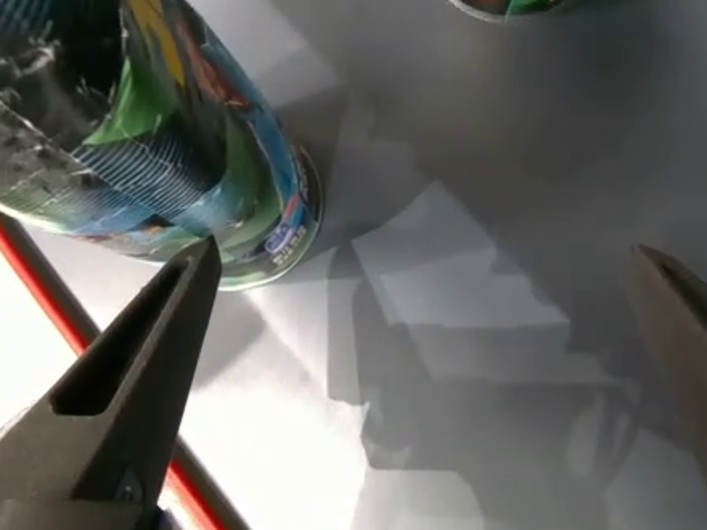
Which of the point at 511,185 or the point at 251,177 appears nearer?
the point at 251,177

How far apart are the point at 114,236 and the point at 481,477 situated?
0.153 metres

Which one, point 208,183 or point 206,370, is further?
point 206,370

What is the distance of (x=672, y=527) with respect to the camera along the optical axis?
0.608 ft

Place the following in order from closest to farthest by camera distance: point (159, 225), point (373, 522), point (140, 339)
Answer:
point (140, 339) → point (159, 225) → point (373, 522)

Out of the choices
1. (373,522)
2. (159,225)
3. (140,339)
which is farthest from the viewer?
(373,522)

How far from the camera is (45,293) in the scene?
217mm

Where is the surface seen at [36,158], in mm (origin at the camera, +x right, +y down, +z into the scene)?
(-48, -16, 83)

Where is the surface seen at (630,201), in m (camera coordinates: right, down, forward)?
(0.115, -0.026, 0.211)

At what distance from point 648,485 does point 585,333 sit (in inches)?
2.40

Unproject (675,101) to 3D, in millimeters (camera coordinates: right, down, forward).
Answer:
(139, -71, 218)

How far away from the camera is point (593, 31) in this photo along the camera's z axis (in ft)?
0.746

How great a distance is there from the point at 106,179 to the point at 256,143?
0.049 meters

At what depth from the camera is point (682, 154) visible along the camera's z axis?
21.4 centimetres

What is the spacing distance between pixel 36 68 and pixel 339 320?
151mm

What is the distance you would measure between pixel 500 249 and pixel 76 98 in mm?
167

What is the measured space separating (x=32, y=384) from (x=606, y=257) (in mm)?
234

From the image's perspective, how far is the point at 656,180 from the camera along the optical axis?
212 mm

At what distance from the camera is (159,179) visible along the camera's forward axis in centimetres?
10.4

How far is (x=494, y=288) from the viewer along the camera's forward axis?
208 mm

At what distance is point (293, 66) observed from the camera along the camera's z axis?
9.14 inches

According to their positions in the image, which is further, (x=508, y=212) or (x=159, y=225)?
(x=508, y=212)

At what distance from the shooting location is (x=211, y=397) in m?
0.207
